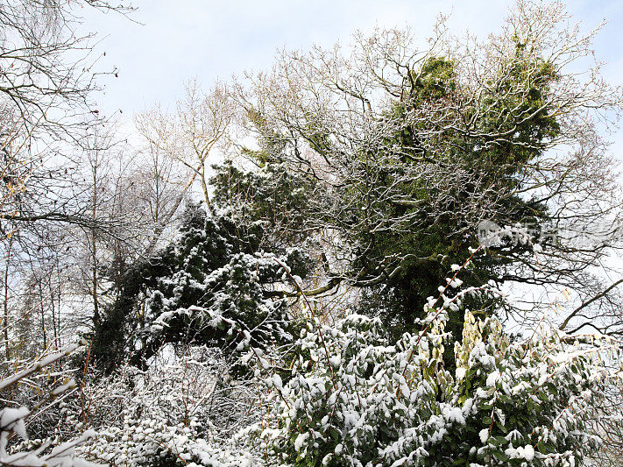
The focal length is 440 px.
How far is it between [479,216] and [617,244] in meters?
3.05

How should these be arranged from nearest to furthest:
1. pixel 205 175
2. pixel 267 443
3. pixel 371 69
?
pixel 267 443
pixel 371 69
pixel 205 175

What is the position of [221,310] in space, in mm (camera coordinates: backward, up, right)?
(-8158, -1427, -1669)

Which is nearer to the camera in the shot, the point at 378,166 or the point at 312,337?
the point at 312,337

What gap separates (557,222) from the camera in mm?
8723

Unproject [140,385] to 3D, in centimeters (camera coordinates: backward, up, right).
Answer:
(-539, -184, -208)

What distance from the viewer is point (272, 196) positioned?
9.44 metres

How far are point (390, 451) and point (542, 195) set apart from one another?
323 inches

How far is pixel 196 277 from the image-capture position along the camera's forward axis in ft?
28.6

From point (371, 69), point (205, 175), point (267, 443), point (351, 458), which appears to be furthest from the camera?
point (205, 175)

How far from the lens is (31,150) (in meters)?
5.02

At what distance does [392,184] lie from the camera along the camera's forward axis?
7.60m

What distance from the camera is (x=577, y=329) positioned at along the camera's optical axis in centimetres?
851

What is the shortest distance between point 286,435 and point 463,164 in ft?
22.4

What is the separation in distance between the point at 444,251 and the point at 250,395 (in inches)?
171

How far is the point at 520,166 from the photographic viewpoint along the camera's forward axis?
8849 millimetres

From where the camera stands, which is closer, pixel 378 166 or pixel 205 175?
pixel 378 166

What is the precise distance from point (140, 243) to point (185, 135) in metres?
5.91

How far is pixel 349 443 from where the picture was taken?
240 centimetres

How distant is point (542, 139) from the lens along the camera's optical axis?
359 inches

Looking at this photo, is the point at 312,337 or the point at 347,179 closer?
the point at 312,337

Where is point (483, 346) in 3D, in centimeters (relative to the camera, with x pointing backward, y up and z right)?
(-267, -69, 105)

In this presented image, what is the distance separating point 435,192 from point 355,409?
6.38m
